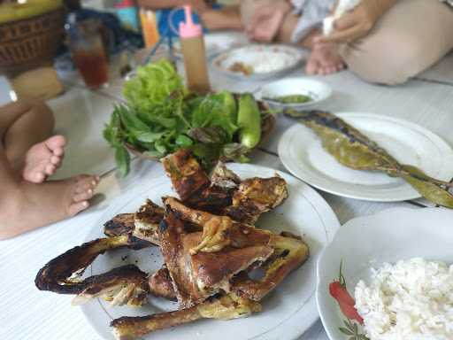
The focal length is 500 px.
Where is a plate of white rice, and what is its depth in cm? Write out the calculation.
Position in the image: (259, 61)
Opposite edges: (212, 65), (306, 57)
Size in pixels = √((306 - 212)² + (65 - 57)²) = 94 px
Physical size ≈ 21.5 cm
Depth = focal length · physical size / size in pixels = 500 · 21.5 / 94 = 114.4 cm
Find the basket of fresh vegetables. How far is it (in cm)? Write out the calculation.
Position in the image: (183, 119)
Opposite edges: (112, 114), (272, 127)
Size in pixels = √((272 - 112)² + (127 - 114)²) = 161 px
Physical size ≈ 26.5 cm
Depth = focal length · physical size / size in pixels = 500 · 26.5 / 161 = 82.3 cm
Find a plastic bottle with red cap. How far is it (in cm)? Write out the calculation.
Position in the image: (194, 54)
Opposite edges: (186, 5), (200, 92)
Size in pixels = √((200 - 186)² + (92 - 5)²) = 88 px
Physical size ≈ 17.5 cm
Depth = focal length · physical size / size in pixels = 500 · 17.5 / 88 = 99.4 cm
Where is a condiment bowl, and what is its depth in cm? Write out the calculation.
Position in the image: (295, 89)
Opposite edges: (256, 95), (332, 92)
Size in pixels = √((332 - 256)² + (95 - 92)²) = 76 px
Physical size ≈ 14.9 cm
Depth = focal length · physical size / size in pixels = 500 · 14.9 / 76 = 98.0 cm
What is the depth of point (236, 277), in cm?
59.7
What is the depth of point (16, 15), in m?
0.96
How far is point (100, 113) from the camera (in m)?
1.05
